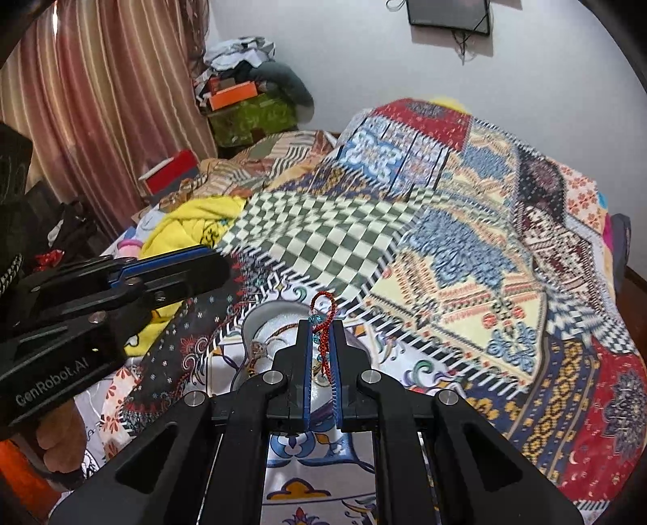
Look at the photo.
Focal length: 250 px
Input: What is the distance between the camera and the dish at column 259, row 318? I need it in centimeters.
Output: 19.3 cm
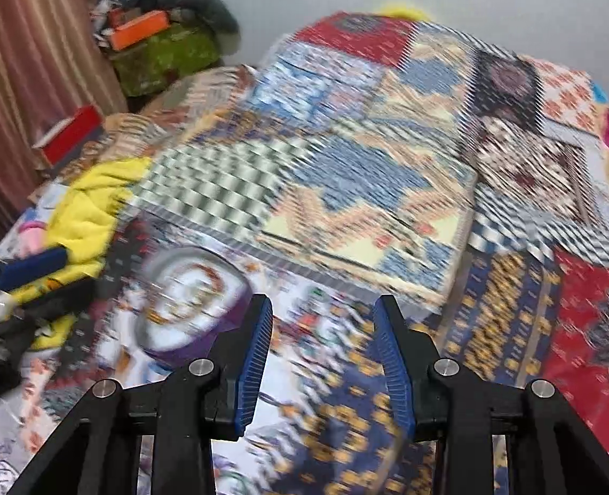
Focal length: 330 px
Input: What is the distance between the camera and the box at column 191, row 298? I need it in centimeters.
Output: 24.4 cm
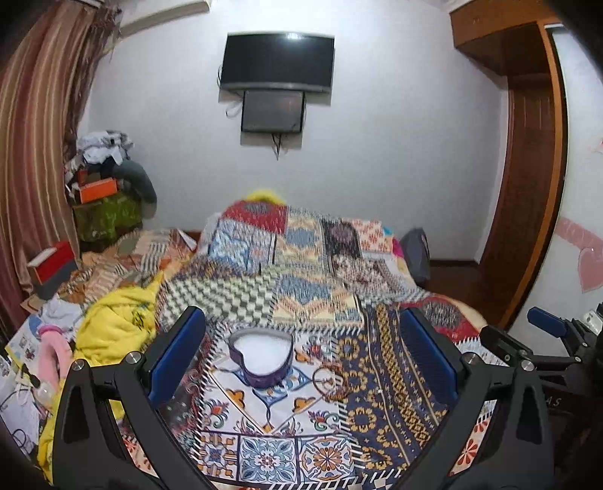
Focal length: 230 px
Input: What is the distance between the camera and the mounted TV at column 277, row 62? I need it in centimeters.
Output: 114.9 cm
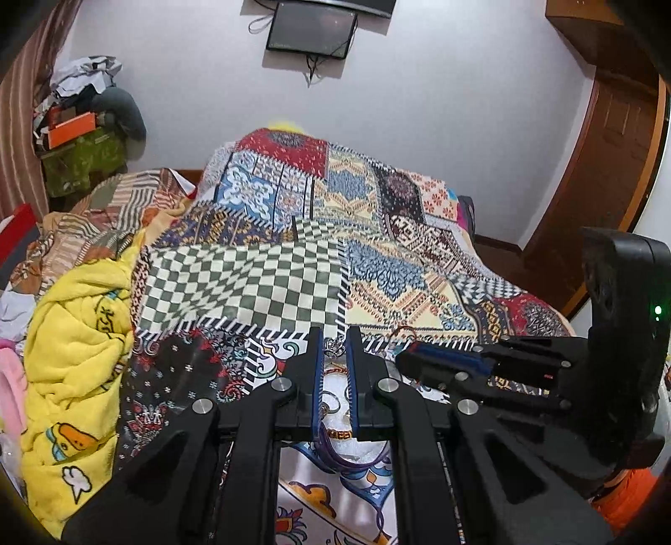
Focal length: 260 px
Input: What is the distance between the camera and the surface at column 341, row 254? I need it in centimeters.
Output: 32.9 cm
